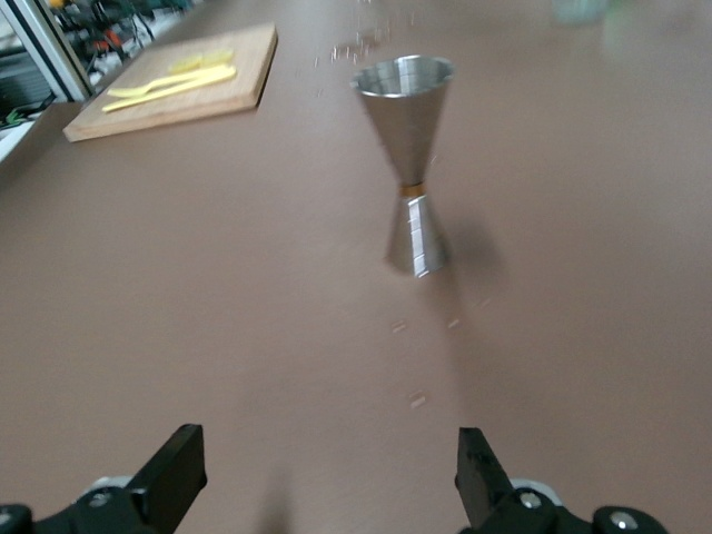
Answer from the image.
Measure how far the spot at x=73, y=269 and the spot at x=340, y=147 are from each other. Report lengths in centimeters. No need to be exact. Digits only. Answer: 25
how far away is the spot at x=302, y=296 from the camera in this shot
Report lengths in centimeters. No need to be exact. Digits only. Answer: 27
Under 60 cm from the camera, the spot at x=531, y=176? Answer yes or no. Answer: Yes
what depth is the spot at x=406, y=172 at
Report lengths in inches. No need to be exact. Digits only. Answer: 9
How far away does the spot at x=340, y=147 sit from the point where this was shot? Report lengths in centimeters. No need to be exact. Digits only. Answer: 41
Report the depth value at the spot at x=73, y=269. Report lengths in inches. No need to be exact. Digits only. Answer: 13
